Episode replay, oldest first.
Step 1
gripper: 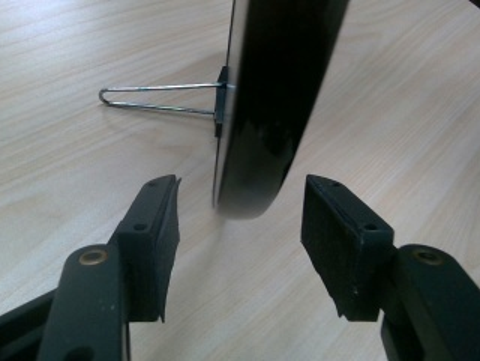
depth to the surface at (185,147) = 19.4 cm
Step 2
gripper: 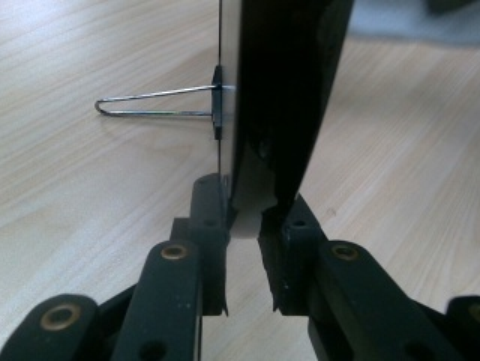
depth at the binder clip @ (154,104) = 20.3 cm
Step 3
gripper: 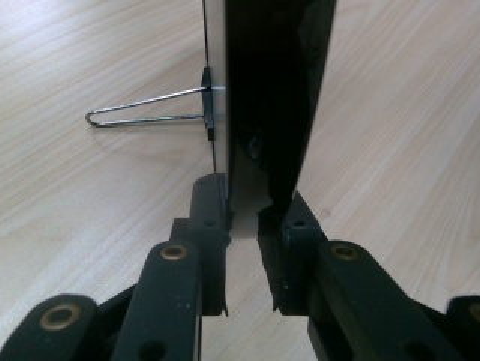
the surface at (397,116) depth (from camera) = 25.3 cm
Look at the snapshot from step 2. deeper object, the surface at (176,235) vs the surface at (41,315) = the surface at (176,235)
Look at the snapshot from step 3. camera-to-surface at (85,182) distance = 17.2 cm
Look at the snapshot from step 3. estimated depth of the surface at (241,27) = 4.6 cm
